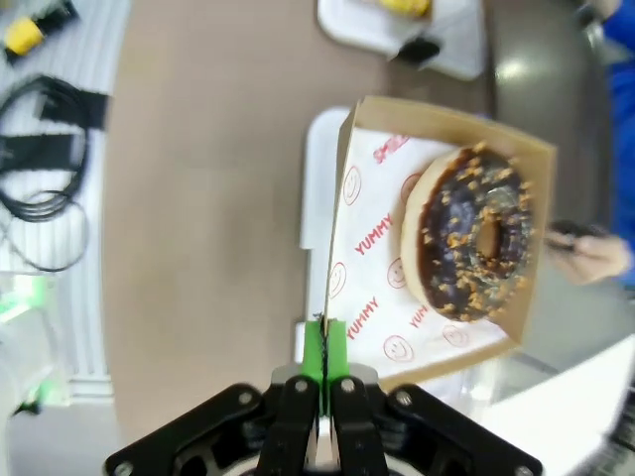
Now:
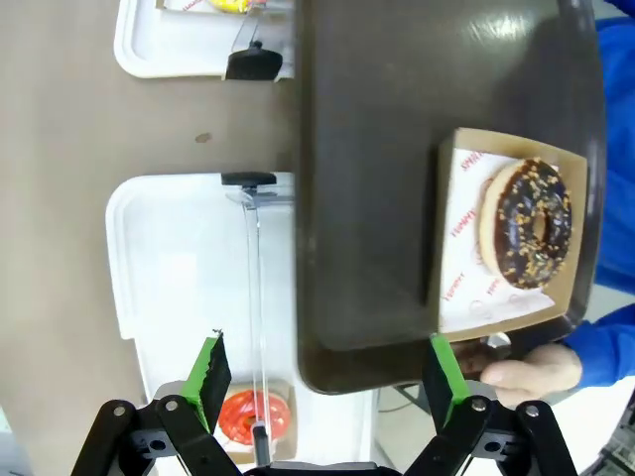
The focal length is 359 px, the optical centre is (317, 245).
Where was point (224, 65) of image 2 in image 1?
[395, 47]
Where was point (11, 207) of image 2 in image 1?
[192, 119]
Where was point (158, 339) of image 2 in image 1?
[325, 255]
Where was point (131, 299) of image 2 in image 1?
[316, 212]
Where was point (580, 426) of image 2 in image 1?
[593, 396]
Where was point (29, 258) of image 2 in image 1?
[205, 169]
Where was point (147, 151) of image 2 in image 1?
[333, 96]
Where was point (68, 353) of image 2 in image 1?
[227, 271]
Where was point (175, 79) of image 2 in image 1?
[353, 50]
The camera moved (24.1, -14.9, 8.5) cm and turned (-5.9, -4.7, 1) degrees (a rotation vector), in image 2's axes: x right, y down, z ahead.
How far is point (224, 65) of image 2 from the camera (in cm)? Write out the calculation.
In image 1: (395, 47)
Lens distortion: too large to triangulate
Depth by eye ~ 33.3 cm
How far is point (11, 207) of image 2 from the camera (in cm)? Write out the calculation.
In image 1: (192, 119)
Lens distortion: too large to triangulate
Depth by eye ~ 31.4 cm
